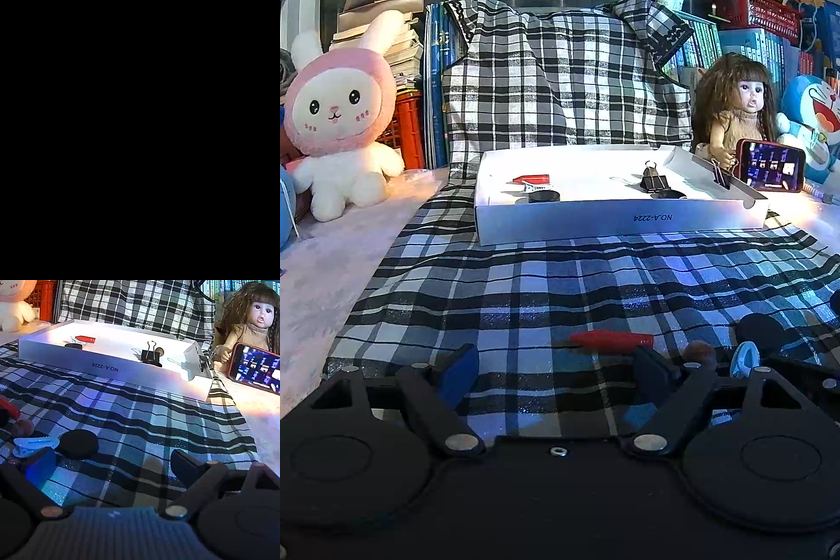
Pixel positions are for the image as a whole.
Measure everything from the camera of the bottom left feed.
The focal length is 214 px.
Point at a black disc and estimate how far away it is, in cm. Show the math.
Position in the image: (77, 444)
Opposite edges: (58, 444), (98, 444)
Apparent span = 98 - 58 = 40 px
Actual span ≈ 3.3 cm
Distance from the camera = focal length * actual span / apparent span = 214 * 3.3 / 40 = 17.7 cm
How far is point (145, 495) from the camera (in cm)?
14.6
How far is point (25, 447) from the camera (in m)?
0.156
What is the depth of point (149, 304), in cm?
47.9
